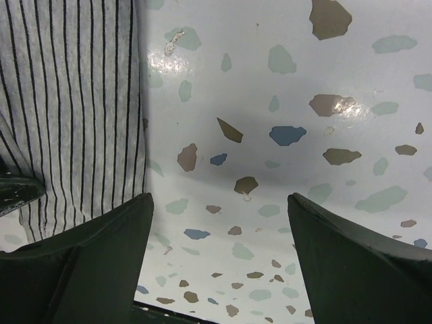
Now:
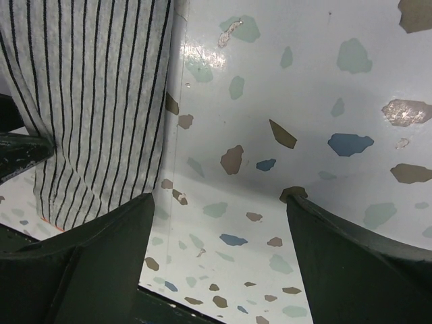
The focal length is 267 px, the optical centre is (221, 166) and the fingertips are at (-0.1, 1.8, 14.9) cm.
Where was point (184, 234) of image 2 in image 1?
[150, 234]
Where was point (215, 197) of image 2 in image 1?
[176, 194]
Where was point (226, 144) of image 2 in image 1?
[181, 143]
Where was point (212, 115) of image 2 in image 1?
[165, 118]
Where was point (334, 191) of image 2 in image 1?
[280, 177]
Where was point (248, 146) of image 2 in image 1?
[201, 144]
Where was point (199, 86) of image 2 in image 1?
[151, 91]
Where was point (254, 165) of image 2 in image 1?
[208, 161]
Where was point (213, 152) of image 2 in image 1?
[170, 152]
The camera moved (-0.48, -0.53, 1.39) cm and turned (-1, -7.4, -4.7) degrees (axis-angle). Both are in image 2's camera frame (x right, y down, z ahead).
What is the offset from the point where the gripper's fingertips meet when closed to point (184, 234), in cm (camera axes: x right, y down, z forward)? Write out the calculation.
Same point in image 1: (150, 234)
Lens distortion: small
Corrected for the turn = (150, 234) rotated by (1, 7.4, 4.7) degrees = (181, 223)
Shift in y = 223 - 234 = -11 px
Pixels from centre = 223 - 166 = 57 px
Depth = (focal length * move down - pixels from centre * move ahead) / shift = (267 * (-0.53) - 57 * 1.39) / (-11) = (-141.51 - 79.23) / (-11) = -220.74 / (-11) = 20.1 cm
Right of the camera = (x - centre x) * depth / focal length = (184 - 221) * 20.1 / 267 = -2.8 cm
Down from the camera = (y - centre y) * depth / focal length = (234 - 166) * 20.1 / 267 = 5.1 cm
From the fingertips = (right, down, depth) - fingertips = (-2.8, 5.1, 20.1) - (-0.1, 1.8, 14.9) = (-2.7, 3.3, 5.2) cm
Between the fingers? no
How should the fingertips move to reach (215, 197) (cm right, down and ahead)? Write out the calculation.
Same point in image 1: (176, 194)
Lens distortion: small
Corrected for the turn = (176, 194) rotated by (1, 7.4, 4.7) degrees = (209, 187)
Shift in y = 187 - 197 = -10 px
Pixels from centre = 187 - 166 = 21 px
Depth = (focal length * move down - pixels from centre * move ahead) / shift = (267 * (-0.53) - 21 * 1.39) / (-10) = (-141.51 - 29.19) / (-10) = -170.7 / (-10) = 17.1 cm
Right of the camera = (x - centre x) * depth / focal length = (215 - 221) * 17.1 / 267 = -0.4 cm
Down from the camera = (y - centre y) * depth / focal length = (197 - 166) * 17.1 / 267 = 2.0 cm
From the fingertips = (right, down, depth) - fingertips = (-0.4, 2.0, 17.1) - (-0.1, 1.8, 14.9) = (-0.3, 0.2, 2.2) cm
Between the fingers? maybe
